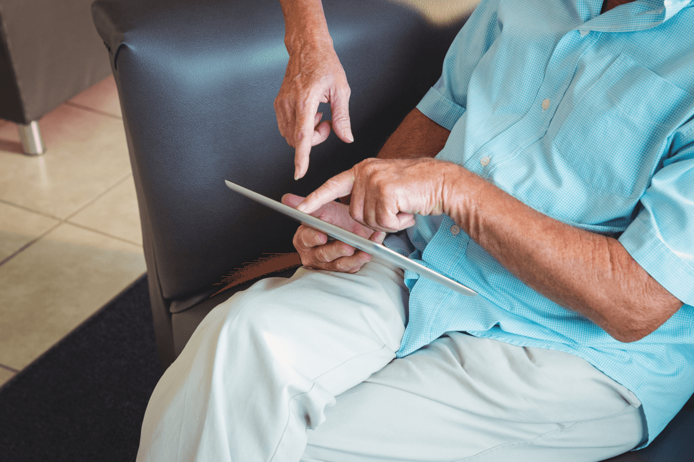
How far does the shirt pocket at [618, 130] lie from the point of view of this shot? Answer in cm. Roughly 83.5 cm
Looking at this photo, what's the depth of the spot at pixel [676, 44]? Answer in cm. Roughly 82.4 cm
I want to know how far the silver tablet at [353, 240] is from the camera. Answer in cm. Roughly 76.1 cm
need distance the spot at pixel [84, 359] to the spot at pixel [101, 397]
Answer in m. Roughly 0.080 m
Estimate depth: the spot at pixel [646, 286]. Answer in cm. Roughly 78.2 cm
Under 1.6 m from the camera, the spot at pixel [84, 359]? Yes
